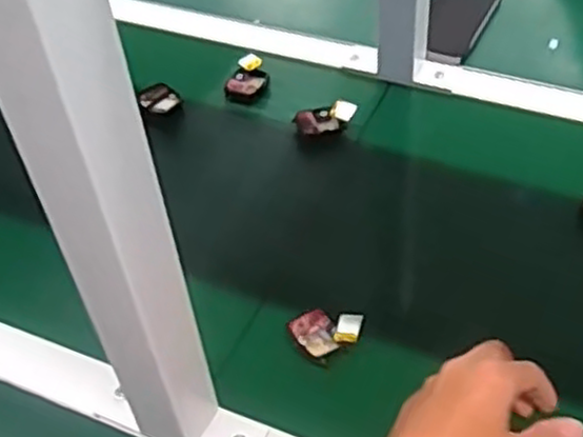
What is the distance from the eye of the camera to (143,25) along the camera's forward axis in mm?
741

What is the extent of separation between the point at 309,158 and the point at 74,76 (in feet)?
1.38

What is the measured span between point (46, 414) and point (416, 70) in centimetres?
46.9

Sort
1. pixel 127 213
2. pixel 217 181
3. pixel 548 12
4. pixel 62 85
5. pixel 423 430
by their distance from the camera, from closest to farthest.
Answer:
pixel 62 85 → pixel 127 213 → pixel 423 430 → pixel 217 181 → pixel 548 12

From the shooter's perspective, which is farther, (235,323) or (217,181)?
(217,181)

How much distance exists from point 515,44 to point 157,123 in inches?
15.13

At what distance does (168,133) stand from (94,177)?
0.42m

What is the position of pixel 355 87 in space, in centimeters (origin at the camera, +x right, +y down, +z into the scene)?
(6.5, -13.3, 78.5)

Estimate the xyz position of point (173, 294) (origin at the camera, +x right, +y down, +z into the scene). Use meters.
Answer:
(-0.065, 0.042, 0.426)

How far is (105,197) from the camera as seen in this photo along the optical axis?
0.35 meters

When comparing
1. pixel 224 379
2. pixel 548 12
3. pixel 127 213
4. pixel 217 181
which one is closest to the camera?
pixel 127 213

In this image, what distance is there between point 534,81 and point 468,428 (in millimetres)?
480

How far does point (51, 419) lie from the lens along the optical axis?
1.709 feet

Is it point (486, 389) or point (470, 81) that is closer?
point (486, 389)

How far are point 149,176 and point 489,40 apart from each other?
0.55m

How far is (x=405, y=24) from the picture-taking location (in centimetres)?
72.8

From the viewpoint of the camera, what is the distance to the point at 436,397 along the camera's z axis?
435 mm

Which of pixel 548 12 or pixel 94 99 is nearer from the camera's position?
pixel 94 99

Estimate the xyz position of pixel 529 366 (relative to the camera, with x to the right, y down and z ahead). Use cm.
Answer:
(14.9, 9.3, 47.2)

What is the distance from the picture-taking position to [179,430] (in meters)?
0.48

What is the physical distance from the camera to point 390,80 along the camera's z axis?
78.0 centimetres

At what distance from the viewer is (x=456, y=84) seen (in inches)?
30.07

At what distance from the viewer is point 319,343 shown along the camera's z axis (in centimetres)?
56.0
